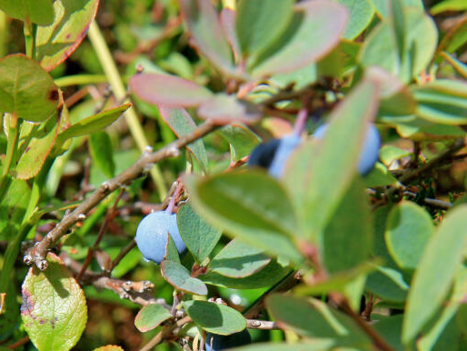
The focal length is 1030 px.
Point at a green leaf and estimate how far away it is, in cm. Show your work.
Location: (437, 270)
Edges: (405, 343), (466, 205)
Size in pixels = sqrt((466 - 405)^2 + (343 - 205)^2) = 151 px
Actual size ≈ 1.4 cm
Distance = focal length * actual size / size in pixels = 1030 * 1.4 / 151 = 9.5 cm
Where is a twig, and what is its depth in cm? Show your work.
Location: (109, 188)
Edges: (24, 259), (213, 121)
Size in pixels = sqrt((213 - 24)^2 + (259 - 121)^2) = 234 px
Actual size ≈ 2.9 cm
Distance = focal length * actual size / size in pixels = 1030 * 2.9 / 234 = 12.8 cm
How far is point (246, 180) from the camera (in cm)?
9.4
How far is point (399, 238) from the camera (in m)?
0.11
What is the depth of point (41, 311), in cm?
14.1
